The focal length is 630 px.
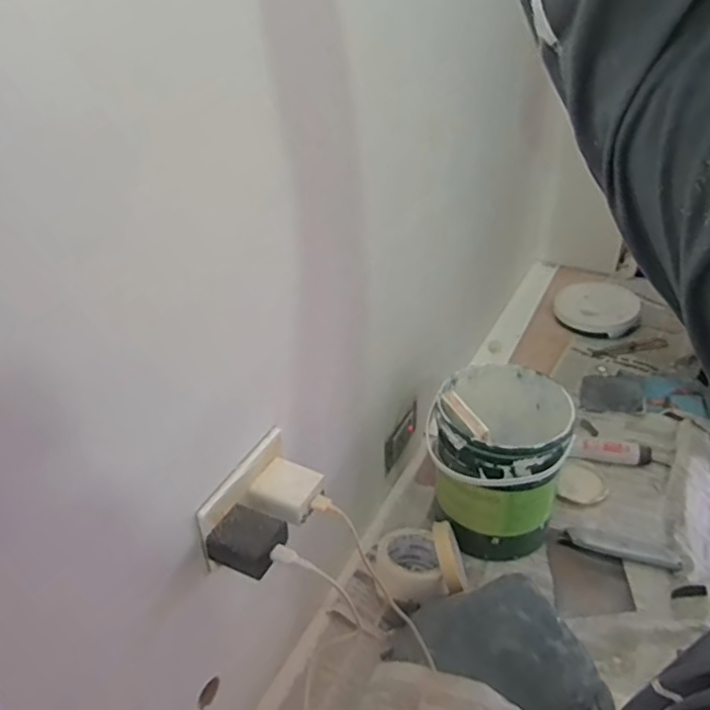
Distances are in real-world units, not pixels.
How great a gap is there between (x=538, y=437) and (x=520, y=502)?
139 mm

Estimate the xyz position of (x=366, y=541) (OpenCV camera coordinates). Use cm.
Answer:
(1.6, 26.1, 87.7)

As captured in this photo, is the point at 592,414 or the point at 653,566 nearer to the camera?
the point at 653,566

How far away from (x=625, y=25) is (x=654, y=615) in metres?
0.765

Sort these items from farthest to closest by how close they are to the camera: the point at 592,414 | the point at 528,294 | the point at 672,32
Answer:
the point at 528,294 > the point at 592,414 > the point at 672,32

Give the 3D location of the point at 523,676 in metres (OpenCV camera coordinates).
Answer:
(0.179, 0.341, 0.668)

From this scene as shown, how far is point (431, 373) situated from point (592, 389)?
1.273ft

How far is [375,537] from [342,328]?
1.105 feet

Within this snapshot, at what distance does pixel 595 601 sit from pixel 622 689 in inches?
4.48

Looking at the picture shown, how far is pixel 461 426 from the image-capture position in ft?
2.570

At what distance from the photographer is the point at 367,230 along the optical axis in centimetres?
70.5

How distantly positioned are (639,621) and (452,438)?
325mm

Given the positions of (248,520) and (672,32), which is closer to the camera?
(672,32)

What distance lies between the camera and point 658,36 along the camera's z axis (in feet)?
0.798

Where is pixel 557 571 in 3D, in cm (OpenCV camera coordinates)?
(28.2, 30.1, 87.2)

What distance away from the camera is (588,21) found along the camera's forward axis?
259mm

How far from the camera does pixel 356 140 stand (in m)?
0.613

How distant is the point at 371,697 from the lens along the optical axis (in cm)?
67.6

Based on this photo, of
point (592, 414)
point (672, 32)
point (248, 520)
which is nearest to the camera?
point (672, 32)

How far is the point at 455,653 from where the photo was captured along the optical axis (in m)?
0.675

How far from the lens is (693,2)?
235 millimetres

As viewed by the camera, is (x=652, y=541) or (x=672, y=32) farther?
(x=652, y=541)

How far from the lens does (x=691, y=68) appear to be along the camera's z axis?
0.231 m
